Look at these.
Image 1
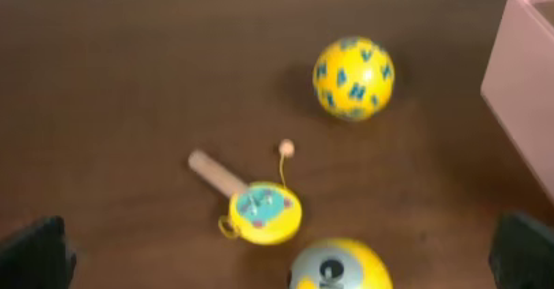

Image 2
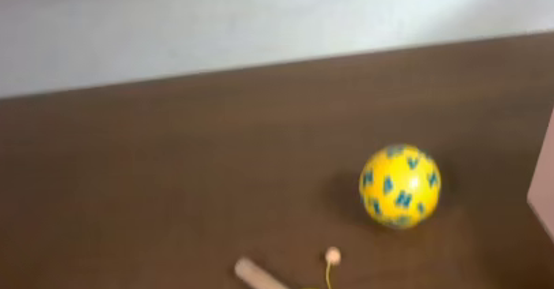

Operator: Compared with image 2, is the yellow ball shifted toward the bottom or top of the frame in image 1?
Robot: top
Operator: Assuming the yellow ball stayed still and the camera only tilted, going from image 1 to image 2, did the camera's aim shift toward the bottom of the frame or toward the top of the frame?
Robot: toward the top of the frame
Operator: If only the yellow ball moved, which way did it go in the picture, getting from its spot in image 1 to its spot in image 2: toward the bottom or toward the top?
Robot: toward the bottom
